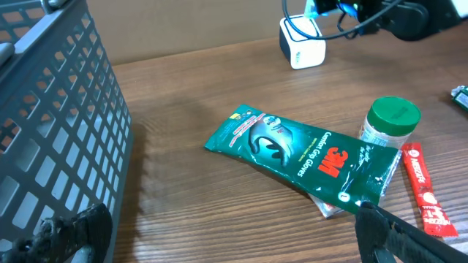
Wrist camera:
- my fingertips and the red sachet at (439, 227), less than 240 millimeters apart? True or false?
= false
